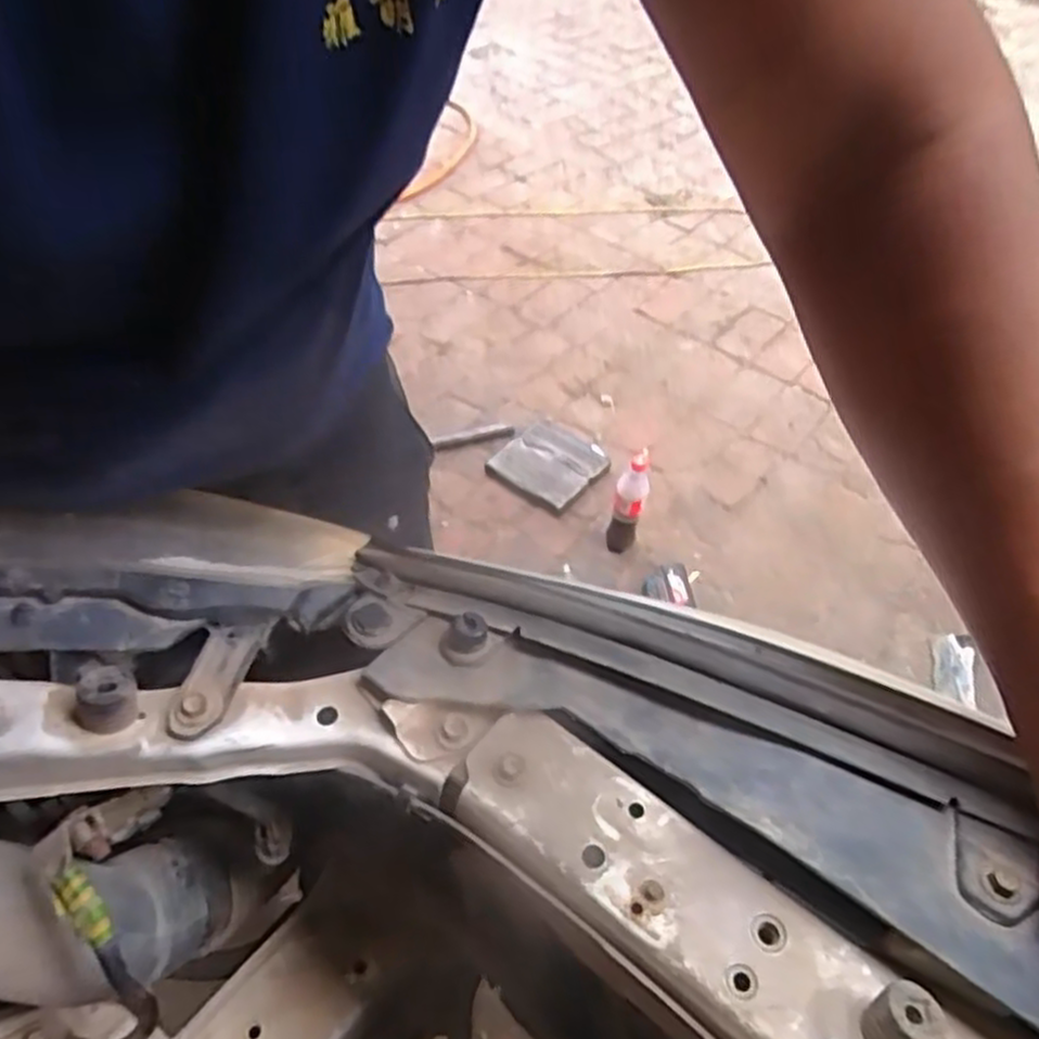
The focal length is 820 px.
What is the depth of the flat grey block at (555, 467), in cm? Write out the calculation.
Endpoints: (517, 492), (580, 431)
Physical size ≈ 18.7 cm
Apparent size = √((580 - 517)² + (492 - 431)²) = 88 px
Distance = focal length · physical size / apparent size = 820 · 18.7 / 88 = 174.2 cm
